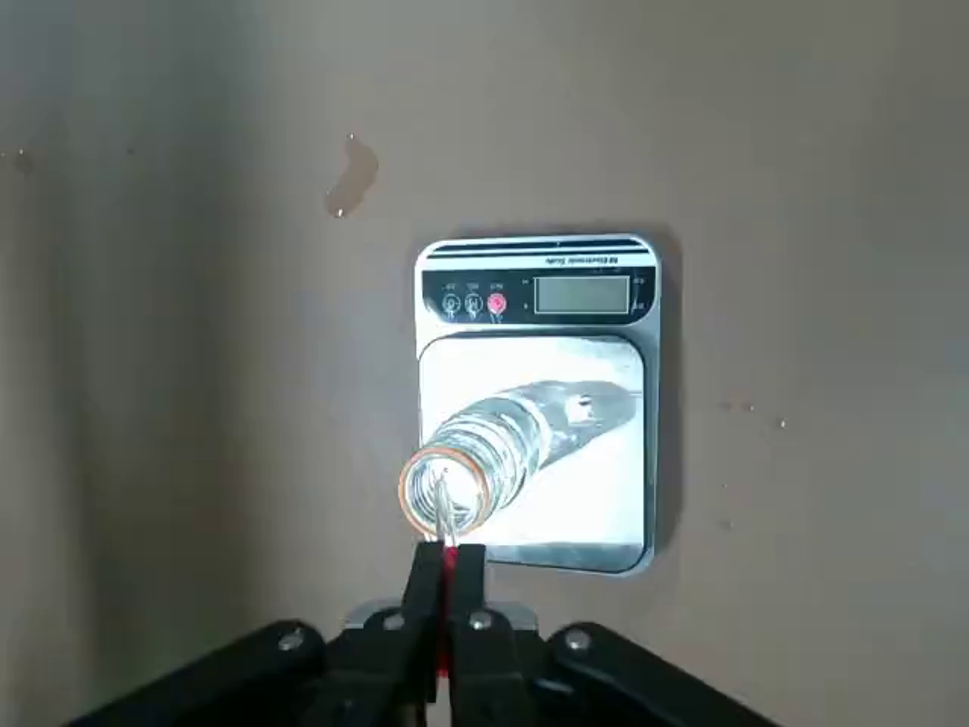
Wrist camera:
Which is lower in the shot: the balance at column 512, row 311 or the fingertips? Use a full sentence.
The fingertips are lower in the shot.
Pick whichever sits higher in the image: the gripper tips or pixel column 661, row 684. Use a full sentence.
In the image, the gripper tips appear higher than pixel column 661, row 684.
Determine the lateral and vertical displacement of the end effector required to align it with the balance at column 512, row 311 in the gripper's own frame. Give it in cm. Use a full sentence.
Aligning the claw with the balance at column 512, row 311 in gripper coordinates takes 2.3 cm to the right and 6.4 cm up.
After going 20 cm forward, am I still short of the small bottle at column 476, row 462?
no
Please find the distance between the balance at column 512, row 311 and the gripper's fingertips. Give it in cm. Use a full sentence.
The balance at column 512, row 311 is located 21.8 cm from the end effector's fingertips.
